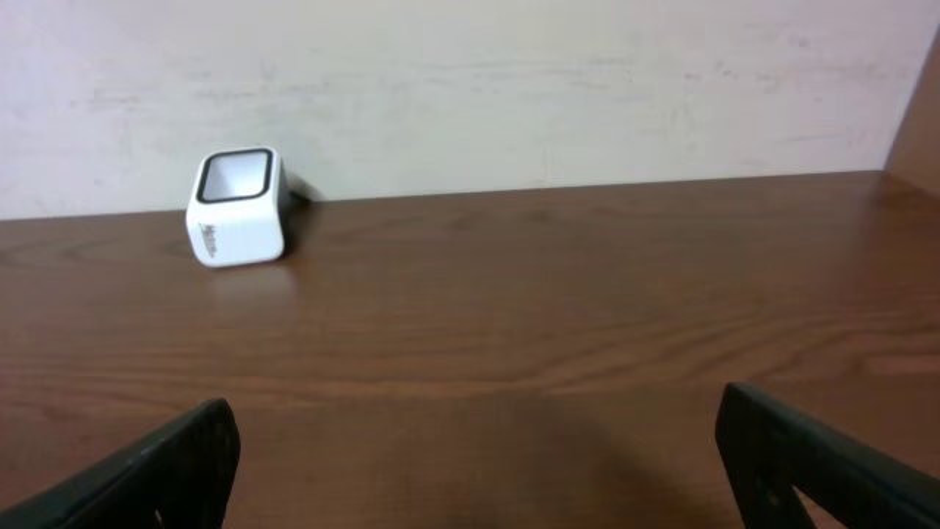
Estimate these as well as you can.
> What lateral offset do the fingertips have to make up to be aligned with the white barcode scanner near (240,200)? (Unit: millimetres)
Left 222 mm.
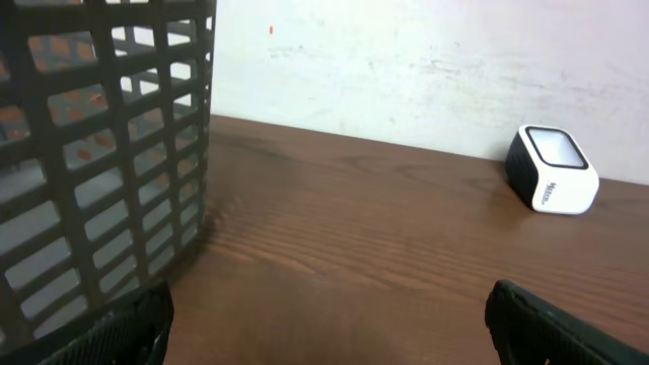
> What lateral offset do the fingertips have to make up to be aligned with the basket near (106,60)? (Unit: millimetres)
Left 100 mm.
